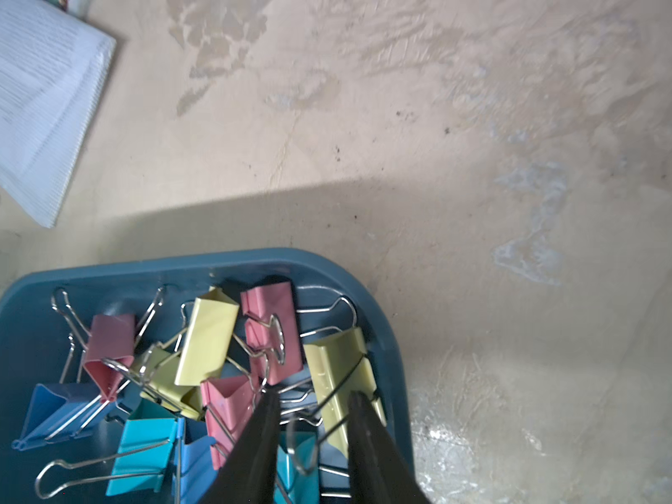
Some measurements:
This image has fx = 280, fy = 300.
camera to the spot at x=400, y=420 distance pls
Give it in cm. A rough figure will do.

11 cm

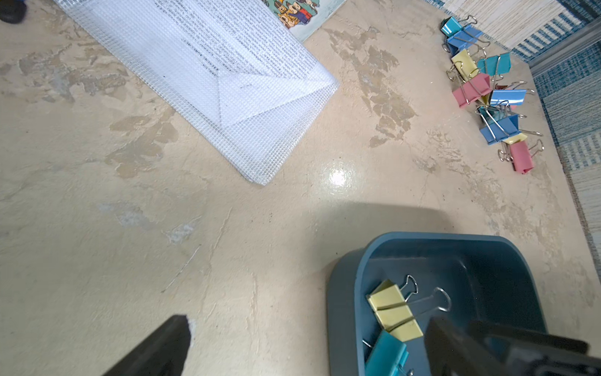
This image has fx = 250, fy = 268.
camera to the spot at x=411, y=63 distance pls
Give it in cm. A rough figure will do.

40 cm

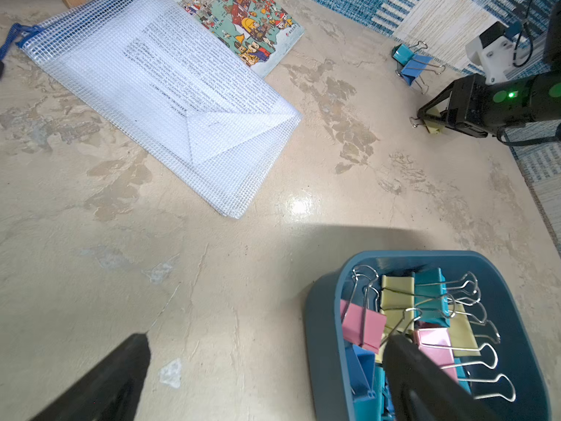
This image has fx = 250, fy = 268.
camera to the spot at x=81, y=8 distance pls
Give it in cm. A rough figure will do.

22 cm

